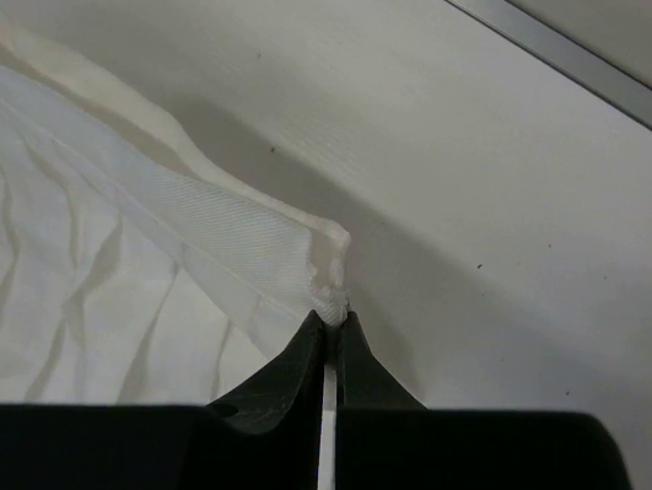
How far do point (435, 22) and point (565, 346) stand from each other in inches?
9.76

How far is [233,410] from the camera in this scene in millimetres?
74

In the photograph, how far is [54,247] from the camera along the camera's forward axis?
35.0cm

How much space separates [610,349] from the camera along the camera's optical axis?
0.32m

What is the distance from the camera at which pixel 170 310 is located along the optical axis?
0.34 metres

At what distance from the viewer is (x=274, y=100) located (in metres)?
0.36

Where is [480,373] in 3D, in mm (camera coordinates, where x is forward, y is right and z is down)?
(336, 111, 92)

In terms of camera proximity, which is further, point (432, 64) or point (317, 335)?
point (432, 64)

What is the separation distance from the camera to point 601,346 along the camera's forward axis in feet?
1.06

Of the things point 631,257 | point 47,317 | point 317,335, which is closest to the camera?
point 317,335

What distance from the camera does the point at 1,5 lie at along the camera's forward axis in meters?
0.39

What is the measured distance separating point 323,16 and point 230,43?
2.82 inches

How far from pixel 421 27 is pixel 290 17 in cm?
9.6

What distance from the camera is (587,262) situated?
0.33 meters

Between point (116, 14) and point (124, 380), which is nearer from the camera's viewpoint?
point (124, 380)

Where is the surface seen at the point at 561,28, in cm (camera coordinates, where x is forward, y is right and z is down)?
(33.2, 16.6, -15.3)

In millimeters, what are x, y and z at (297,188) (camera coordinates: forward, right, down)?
(356, -20, -41)

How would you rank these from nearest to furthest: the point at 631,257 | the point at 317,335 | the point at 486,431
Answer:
the point at 486,431, the point at 317,335, the point at 631,257

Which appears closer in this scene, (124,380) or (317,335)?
(317,335)

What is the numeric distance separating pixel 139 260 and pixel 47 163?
0.295ft

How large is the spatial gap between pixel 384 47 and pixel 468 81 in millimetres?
65

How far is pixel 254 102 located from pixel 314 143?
0.05m

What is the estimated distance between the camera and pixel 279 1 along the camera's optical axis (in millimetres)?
358
